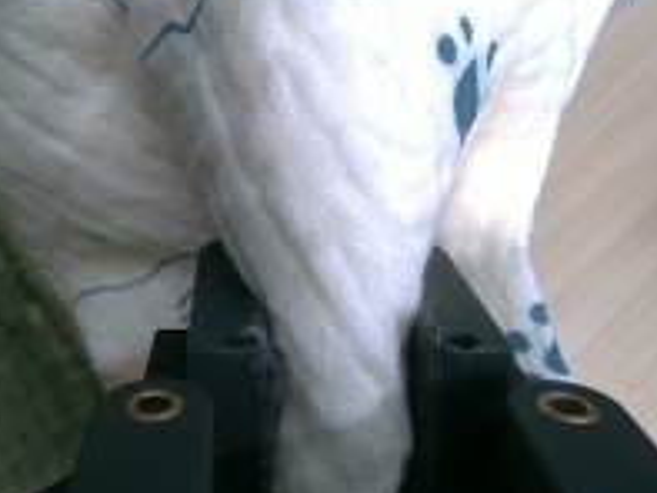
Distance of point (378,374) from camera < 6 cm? no
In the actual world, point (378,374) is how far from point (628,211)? They're about 40.9 cm apart.
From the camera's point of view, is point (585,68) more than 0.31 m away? yes
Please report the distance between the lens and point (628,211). Point (628,211) sits about 45.3 cm away.
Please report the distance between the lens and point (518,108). Looks like 11.2 cm.
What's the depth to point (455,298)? The camera is 8.8 cm from point (455,298).
